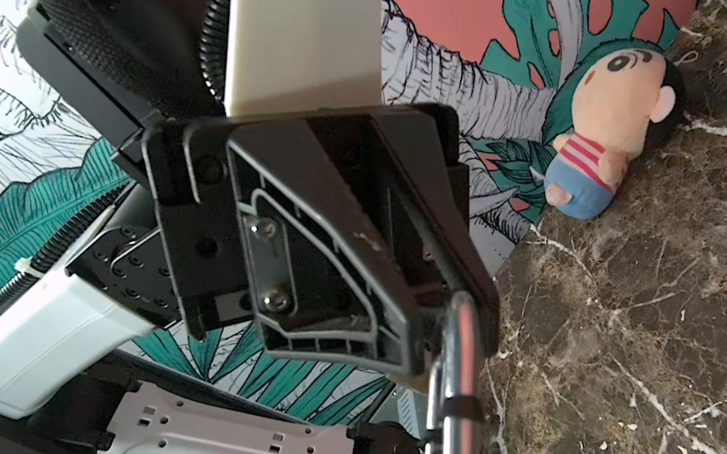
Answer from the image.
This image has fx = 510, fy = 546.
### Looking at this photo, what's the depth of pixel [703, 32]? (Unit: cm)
It's about 53.1 cm away.

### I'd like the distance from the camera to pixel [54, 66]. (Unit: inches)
I'd estimate 9.1 in.

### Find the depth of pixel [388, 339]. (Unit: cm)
That's 11.1 cm.

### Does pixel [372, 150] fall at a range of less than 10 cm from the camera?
no

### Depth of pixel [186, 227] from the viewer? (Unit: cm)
Estimated at 16.1 cm.

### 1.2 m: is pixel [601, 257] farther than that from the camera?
no

